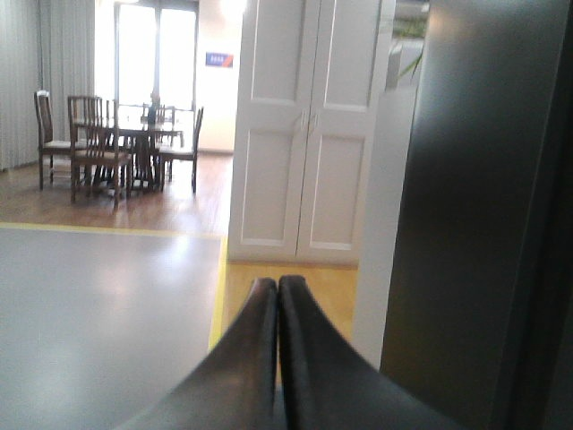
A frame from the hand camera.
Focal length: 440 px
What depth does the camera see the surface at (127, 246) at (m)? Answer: 2.917 meters
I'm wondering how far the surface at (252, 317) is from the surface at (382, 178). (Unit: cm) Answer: 137.7 centimeters
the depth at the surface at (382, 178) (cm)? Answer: 141.9 centimeters
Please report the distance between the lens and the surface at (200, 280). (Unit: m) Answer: 2.444 meters
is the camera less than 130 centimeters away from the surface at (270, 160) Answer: nope
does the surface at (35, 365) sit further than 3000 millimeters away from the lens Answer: nope
